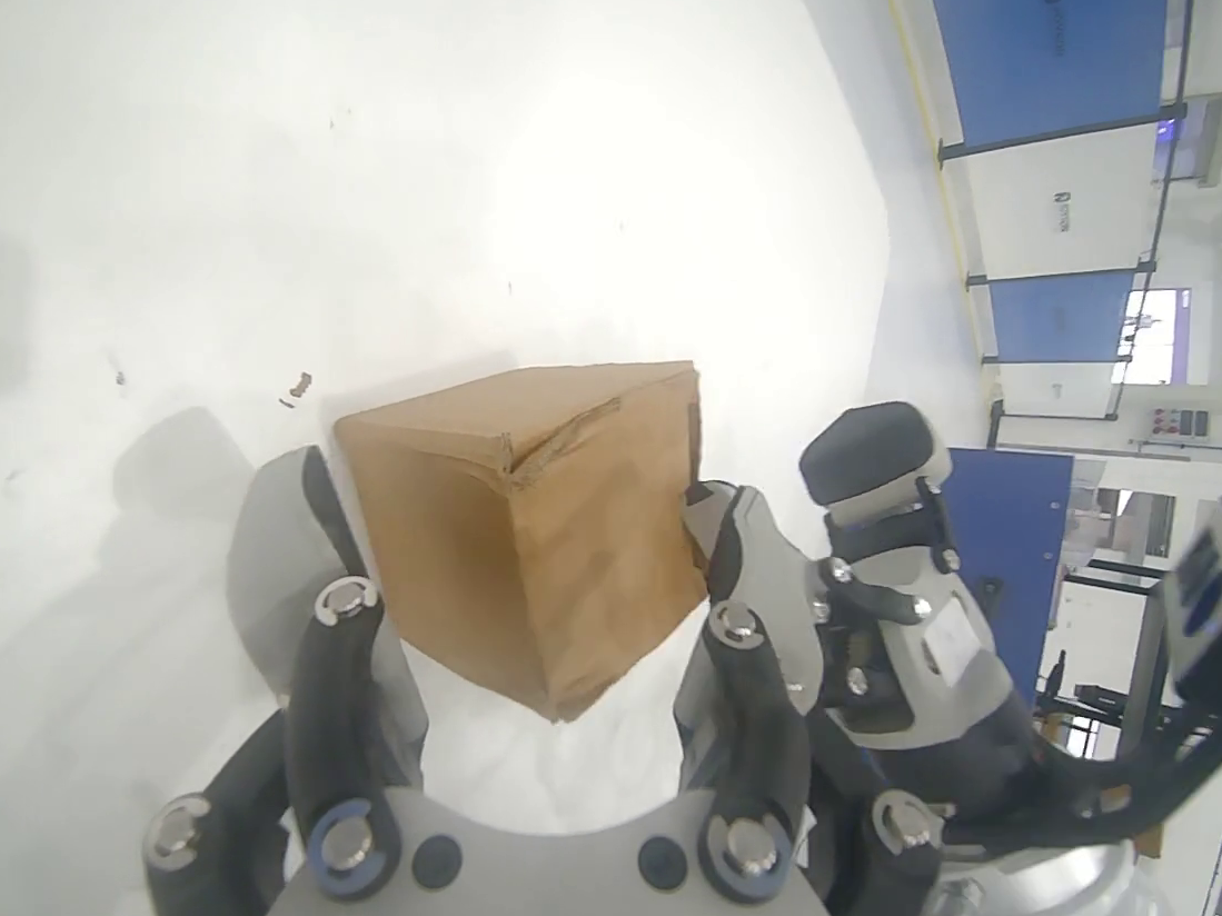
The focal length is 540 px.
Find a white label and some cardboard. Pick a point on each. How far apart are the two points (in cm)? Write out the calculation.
White label: pixel (950, 639), depth ≈ 17.8 cm
Cardboard: pixel (519, 505), depth ≈ 11.6 cm
Difference across the image ≈ 15.1 cm
Depth difference = 17.8 - 11.6 = 6.2 cm
Distance = sqrt(difference across the image^2 + depth difference^2) = sqrt(15.1^2 + 6.2^2) = 16.3 cm
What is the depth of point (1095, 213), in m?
2.965
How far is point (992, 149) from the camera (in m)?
2.863
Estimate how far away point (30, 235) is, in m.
0.109
